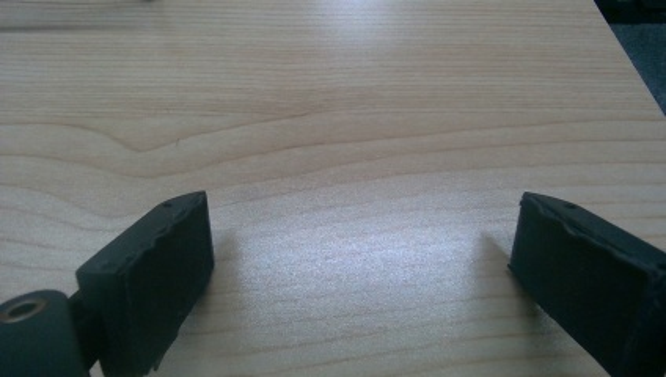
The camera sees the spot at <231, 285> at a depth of 12 cm.
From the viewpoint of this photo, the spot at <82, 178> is 14 cm away.
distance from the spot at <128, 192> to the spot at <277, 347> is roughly 9 cm
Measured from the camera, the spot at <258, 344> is 11 cm away.
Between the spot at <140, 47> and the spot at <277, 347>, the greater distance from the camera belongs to the spot at <140, 47>.
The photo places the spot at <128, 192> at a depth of 14 cm.
